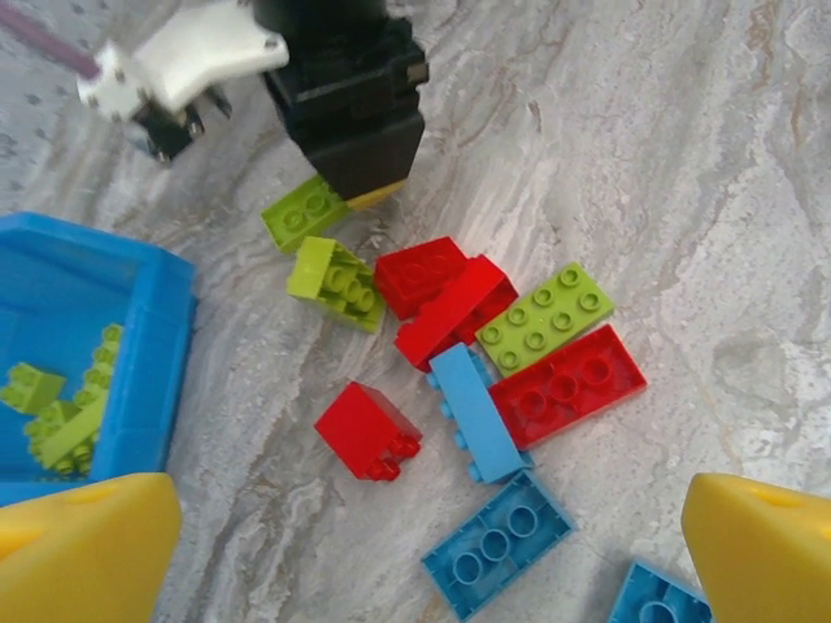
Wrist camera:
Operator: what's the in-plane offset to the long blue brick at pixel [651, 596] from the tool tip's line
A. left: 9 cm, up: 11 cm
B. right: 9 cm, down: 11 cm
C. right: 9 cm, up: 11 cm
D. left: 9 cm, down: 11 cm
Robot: B
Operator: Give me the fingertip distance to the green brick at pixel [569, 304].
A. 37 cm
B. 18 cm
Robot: B
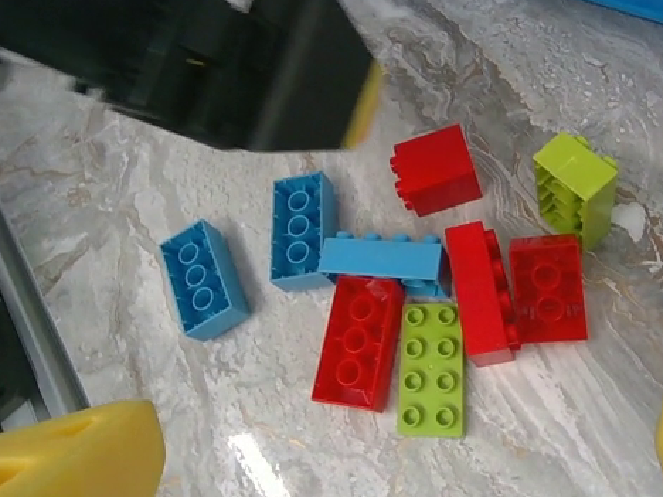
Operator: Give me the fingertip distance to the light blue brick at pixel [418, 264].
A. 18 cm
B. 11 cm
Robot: A
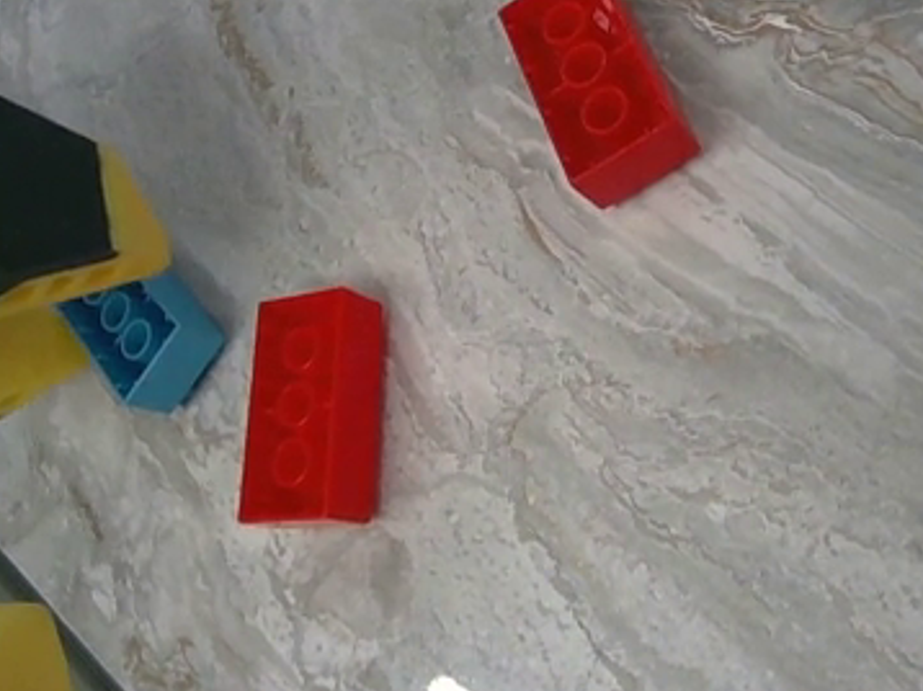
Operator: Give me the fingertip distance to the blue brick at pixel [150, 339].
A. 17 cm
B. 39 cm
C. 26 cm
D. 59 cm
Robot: C
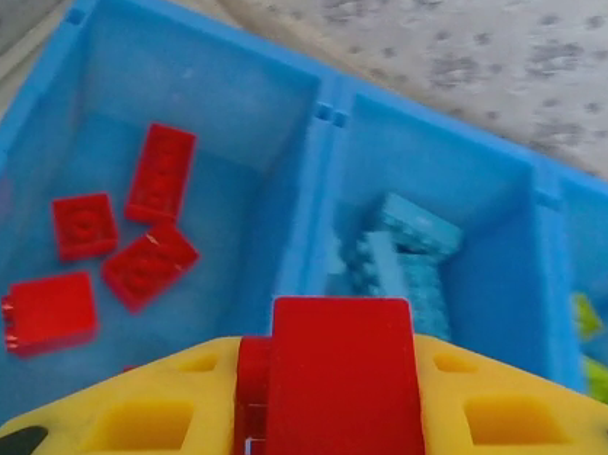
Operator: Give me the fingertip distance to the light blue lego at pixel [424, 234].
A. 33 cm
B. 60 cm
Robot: A
